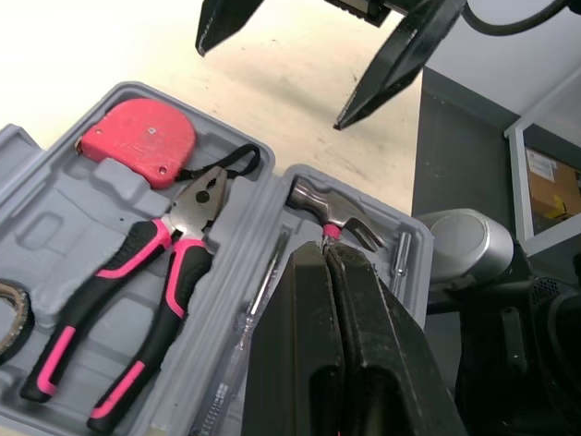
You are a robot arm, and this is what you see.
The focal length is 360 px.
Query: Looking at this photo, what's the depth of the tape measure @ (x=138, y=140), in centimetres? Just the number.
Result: 22
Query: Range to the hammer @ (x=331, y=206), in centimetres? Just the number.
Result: 25
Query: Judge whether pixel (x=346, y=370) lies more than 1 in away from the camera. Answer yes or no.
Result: yes
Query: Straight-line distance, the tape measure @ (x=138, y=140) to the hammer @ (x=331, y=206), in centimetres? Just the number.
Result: 13
